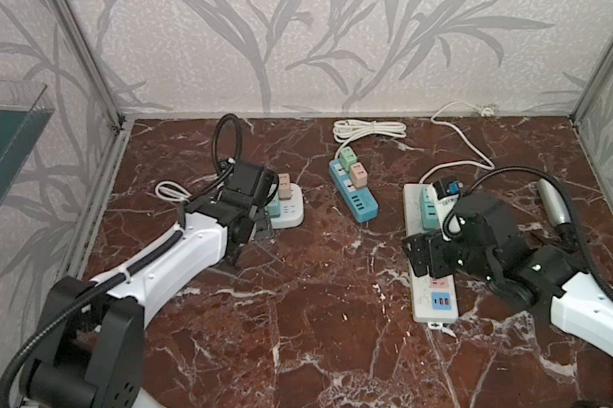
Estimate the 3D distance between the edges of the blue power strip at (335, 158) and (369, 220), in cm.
16.6
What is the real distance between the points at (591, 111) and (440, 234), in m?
0.750
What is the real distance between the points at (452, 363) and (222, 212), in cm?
50.7
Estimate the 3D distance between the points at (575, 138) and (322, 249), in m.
0.709
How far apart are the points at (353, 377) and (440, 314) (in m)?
0.195
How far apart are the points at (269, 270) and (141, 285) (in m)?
0.501
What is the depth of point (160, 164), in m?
1.159
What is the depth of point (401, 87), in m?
1.237
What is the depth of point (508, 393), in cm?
83.3
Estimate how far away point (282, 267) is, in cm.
98.2
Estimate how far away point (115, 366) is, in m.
0.442
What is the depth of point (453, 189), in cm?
72.2
